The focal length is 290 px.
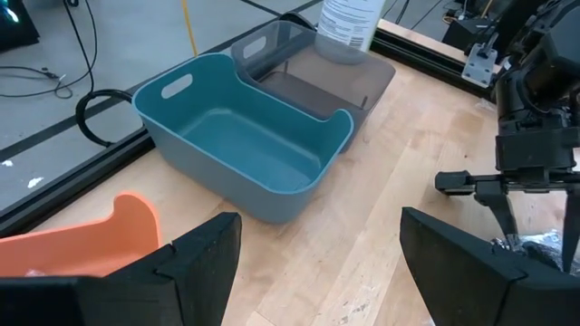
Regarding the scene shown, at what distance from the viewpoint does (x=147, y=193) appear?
30.7 cm

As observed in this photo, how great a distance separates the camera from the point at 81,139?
1.385 m

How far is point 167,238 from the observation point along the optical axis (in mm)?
279

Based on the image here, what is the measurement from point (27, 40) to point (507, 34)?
8.007 feet

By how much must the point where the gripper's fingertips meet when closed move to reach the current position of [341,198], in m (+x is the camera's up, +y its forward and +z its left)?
(-0.019, 0.232, -0.047)

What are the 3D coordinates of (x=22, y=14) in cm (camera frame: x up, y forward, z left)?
(89.5, 172.6, 159.8)

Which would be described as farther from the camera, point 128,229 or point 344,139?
point 344,139

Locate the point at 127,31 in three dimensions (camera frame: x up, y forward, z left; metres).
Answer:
(0.956, 2.061, 1.169)

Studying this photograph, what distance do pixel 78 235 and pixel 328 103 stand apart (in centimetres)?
35.2

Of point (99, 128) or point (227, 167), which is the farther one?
point (99, 128)

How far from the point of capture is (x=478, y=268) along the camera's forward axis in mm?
66

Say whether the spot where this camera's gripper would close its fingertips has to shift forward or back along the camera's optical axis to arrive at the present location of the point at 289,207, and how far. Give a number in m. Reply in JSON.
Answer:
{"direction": "forward", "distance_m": 0.156}

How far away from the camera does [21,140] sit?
1.333 metres

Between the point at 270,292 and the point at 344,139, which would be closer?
the point at 270,292

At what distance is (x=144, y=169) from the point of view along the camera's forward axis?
1.066 feet

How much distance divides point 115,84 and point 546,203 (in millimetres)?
1938

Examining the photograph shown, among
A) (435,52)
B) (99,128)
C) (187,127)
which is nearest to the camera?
(187,127)

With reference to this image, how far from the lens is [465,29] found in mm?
2490

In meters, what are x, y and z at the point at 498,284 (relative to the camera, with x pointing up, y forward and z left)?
(-0.025, 0.061, -0.043)

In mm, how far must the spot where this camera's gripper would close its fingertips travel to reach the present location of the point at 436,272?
42

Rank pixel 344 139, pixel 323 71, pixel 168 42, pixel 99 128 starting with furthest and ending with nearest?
pixel 168 42 > pixel 99 128 > pixel 323 71 > pixel 344 139

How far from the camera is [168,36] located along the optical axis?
6.855ft

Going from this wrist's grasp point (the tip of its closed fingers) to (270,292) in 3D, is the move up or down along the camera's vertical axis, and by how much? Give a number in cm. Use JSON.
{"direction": "down", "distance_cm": 9.4}

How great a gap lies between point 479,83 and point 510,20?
0.151 m

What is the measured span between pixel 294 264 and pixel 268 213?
56 mm

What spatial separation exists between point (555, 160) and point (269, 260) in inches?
10.64

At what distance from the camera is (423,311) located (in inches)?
10.62
